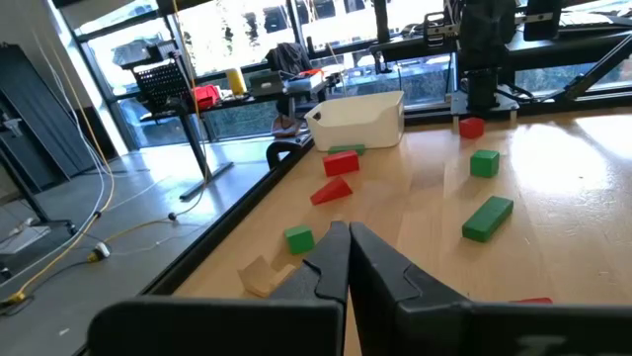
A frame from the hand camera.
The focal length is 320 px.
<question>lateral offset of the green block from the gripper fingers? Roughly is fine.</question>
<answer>left 3 centimetres</answer>
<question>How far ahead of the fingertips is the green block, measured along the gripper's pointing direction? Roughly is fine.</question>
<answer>25 centimetres</answer>
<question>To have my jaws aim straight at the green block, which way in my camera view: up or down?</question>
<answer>down</answer>
